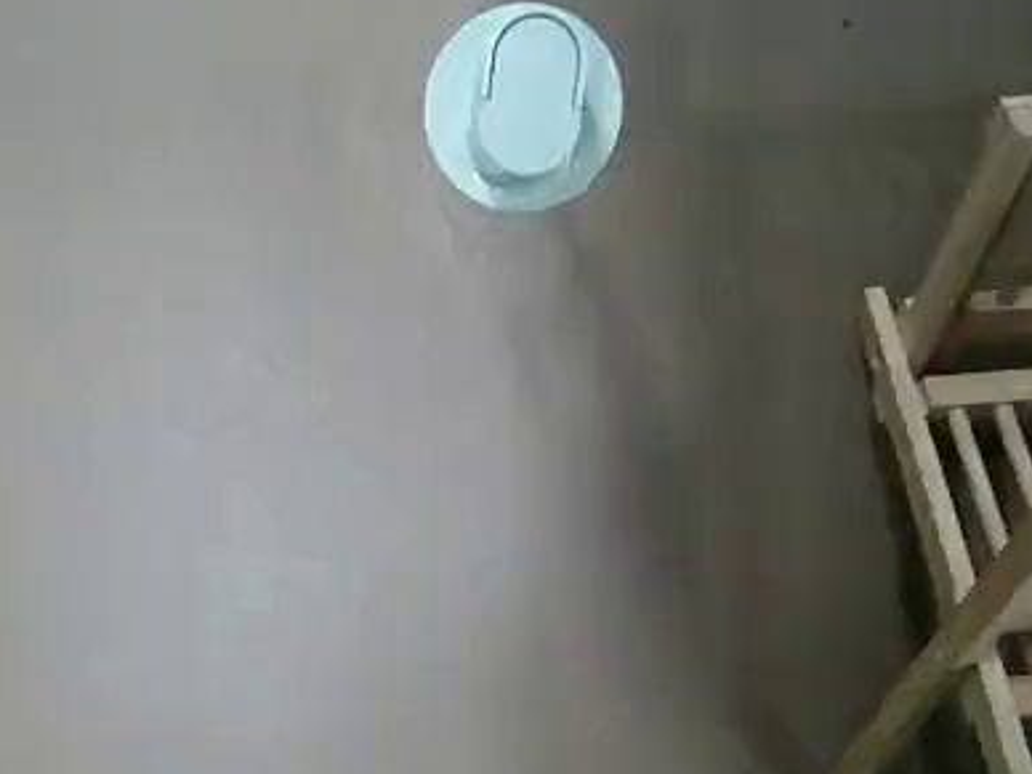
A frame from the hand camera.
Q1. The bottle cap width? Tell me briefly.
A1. 61 mm wide.

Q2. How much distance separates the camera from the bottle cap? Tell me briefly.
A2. About 293 mm.

